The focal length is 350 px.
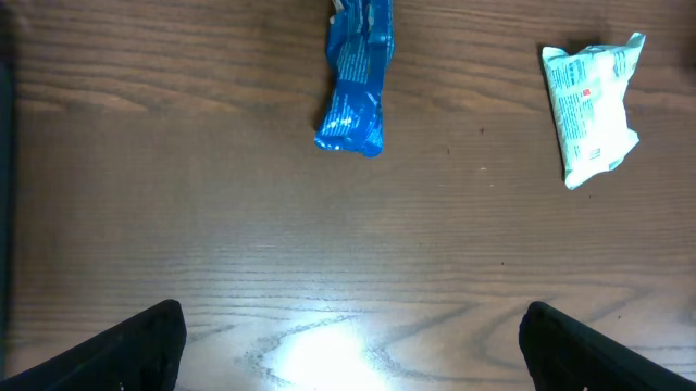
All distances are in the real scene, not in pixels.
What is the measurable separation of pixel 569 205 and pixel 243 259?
311 millimetres

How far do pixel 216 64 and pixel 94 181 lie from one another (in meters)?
0.137

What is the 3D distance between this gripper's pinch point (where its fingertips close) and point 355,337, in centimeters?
24.1

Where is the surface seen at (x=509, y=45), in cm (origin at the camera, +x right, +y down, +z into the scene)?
(14.7, -14.1, 32.7)

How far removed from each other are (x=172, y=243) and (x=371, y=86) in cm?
20.7

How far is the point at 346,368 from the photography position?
318mm

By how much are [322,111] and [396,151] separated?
7.4 cm

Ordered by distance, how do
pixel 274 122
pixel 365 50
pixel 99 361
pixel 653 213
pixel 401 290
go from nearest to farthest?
pixel 99 361 → pixel 365 50 → pixel 274 122 → pixel 401 290 → pixel 653 213

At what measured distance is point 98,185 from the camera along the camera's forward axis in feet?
0.926

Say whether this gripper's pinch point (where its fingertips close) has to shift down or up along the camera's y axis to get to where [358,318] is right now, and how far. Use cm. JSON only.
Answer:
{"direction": "down", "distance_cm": 7.7}

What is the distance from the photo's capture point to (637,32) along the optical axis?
0.345 metres

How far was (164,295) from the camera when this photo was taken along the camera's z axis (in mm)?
293

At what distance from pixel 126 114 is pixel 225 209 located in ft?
0.357

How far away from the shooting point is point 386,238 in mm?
318

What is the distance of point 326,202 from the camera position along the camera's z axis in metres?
0.309

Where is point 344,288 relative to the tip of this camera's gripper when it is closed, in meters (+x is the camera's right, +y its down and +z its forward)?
(-0.006, 0.048, 0.219)

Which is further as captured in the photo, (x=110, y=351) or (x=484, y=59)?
(x=484, y=59)

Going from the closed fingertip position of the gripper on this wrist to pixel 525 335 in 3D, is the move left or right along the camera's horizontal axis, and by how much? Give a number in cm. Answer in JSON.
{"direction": "right", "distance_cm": 4.8}

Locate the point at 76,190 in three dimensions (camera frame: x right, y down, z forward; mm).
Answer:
(-220, -5, 280)

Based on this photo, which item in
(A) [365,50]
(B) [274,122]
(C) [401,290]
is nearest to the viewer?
(A) [365,50]

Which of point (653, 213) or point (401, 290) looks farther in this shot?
point (653, 213)

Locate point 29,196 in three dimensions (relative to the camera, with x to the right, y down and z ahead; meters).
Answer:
(-0.254, 0.000, 0.276)

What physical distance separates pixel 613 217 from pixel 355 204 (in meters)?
0.263

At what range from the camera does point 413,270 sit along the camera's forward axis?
323 millimetres

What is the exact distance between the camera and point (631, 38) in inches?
13.02

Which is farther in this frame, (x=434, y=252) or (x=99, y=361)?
(x=434, y=252)

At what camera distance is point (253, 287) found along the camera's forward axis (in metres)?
0.303
